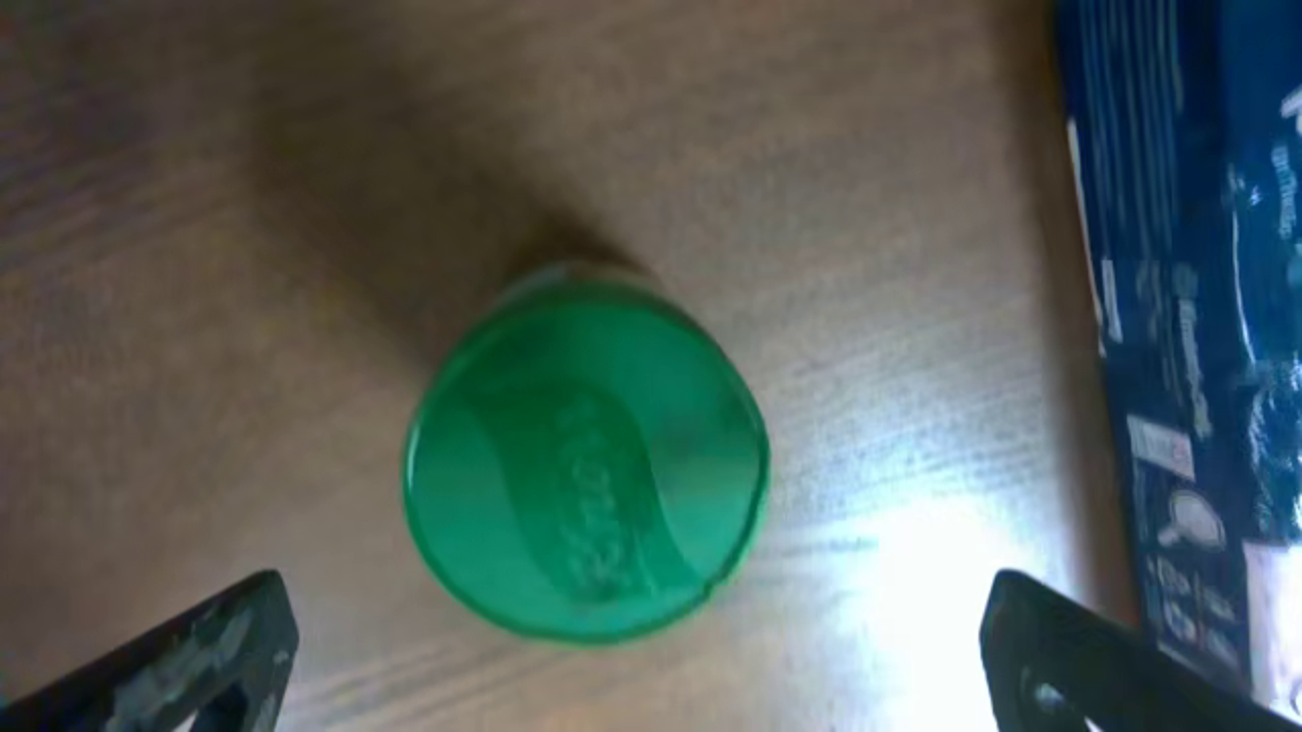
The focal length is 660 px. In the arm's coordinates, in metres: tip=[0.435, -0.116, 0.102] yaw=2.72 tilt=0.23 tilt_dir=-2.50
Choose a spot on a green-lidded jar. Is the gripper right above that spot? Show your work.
Green-lidded jar: pixel (584, 476)
Where the gripper would land: (629, 529)
Gap right in the image ≈ -0.008 m
Gap up in the image ≈ 0.011 m
Image right, in the arm's axes = (cos(yaw), sin(yaw)) = (cos(2.72), sin(2.72)) = (-0.912, 0.409)
Image up, in the arm's axes = (-sin(yaw), cos(yaw)) = (-0.409, -0.912)
Move = gap right × image right + gap up × image up = -0.008 × (-0.912, 0.409) + 0.011 × (-0.409, -0.912) = (0.003, -0.013) m
Goal = tip + move = (0.435, -0.116) + (0.003, -0.013) = (0.438, -0.129) m
Length of the move = √(0.003² + (-0.013)²) = 0.013 m
Lined up (within 0.02 m)? 0.013 < 0.02, so yes
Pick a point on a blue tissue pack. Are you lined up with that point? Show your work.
Blue tissue pack: pixel (1182, 68)
Where the gripper would land: (629, 529)
Gap right in the image ≈ 0.131 m
Gap up in the image ≈ 0.087 m
Image right, in the arm's axes = (cos(yaw), sin(yaw)) = (cos(2.72), sin(2.72)) = (-0.912, 0.409)
Image up, in the arm's axes = (-sin(yaw), cos(yaw)) = (-0.409, -0.912)
Move = gap right × image right + gap up × image up = 0.131 × (-0.912, 0.409) + 0.087 × (-0.409, -0.912) = (-0.155, -0.026) m
Goal = tip + move = (0.435, -0.116) + (-0.155, -0.026) = (0.280, -0.142) m
Length of the move = √((-0.155)² + (-0.026)²) = 0.157 m
Lined up (within 0.02 m)? 0.157 ≥ 0.02, so no
